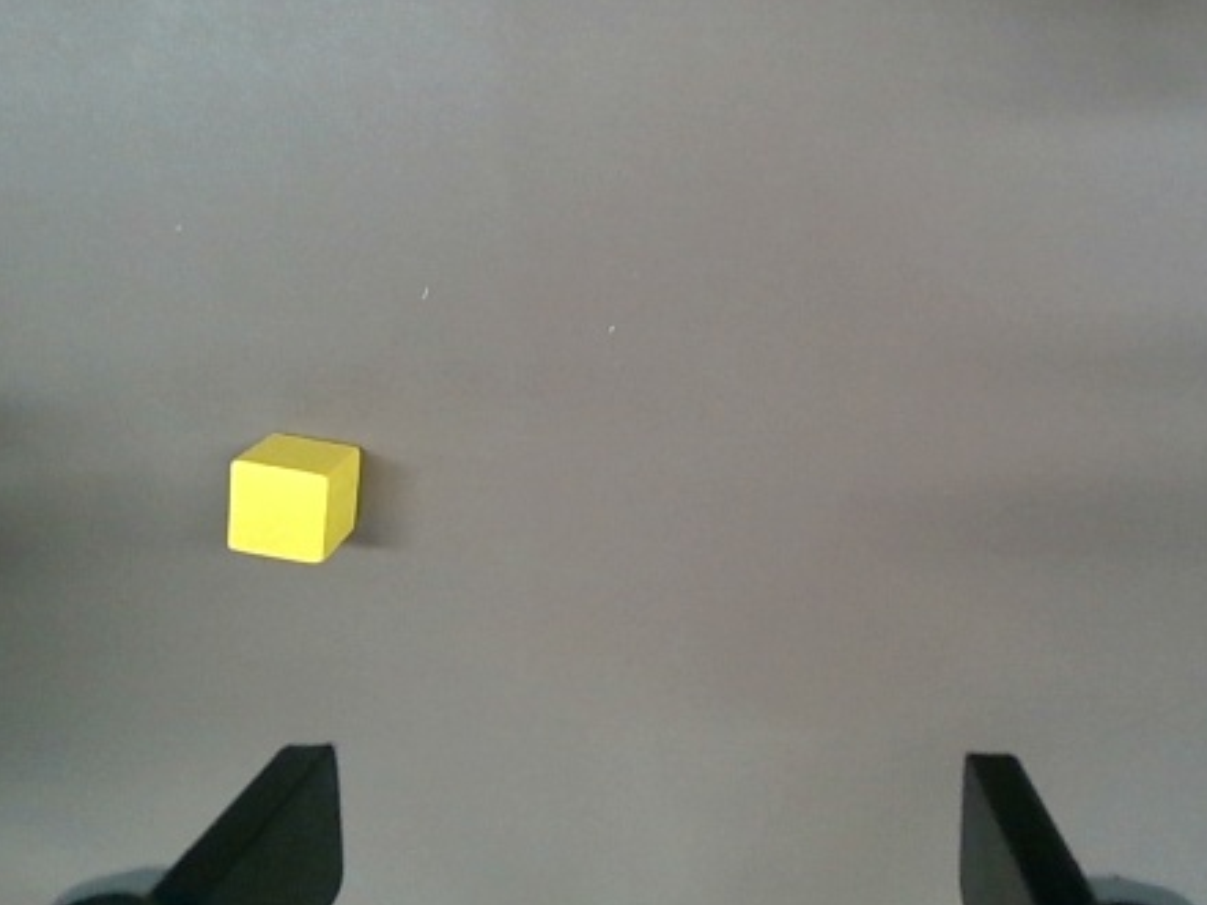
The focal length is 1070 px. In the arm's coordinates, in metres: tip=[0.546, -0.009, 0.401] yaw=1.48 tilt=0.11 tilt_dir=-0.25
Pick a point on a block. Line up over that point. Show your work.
Block: pixel (294, 486)
Going straight down, the gripper lands at: (716, 335)
Offset right in the image: about -0.210 m
Offset up in the image: about -0.066 m
Image right, in the arm's axes = (cos(yaw), sin(yaw)) = (cos(1.48), sin(1.48)) = (0.091, 0.996)
Image up, in the arm's axes = (-sin(yaw), cos(yaw)) = (-0.996, 0.091)
Move = offset right * image right + offset up * image up = -0.210 * (0.091, 0.996) + (-0.066) * (-0.996, 0.091) = (0.047, -0.215) m
New position = tip + move = (0.546, -0.009) + (0.047, -0.215) = (0.593, -0.224) m
Length of the move = sqrt(0.047^2 + (-0.215)^2) = 0.220 m
Already lined up (within 0.02 m)? 0.220 >= 0.02, so no
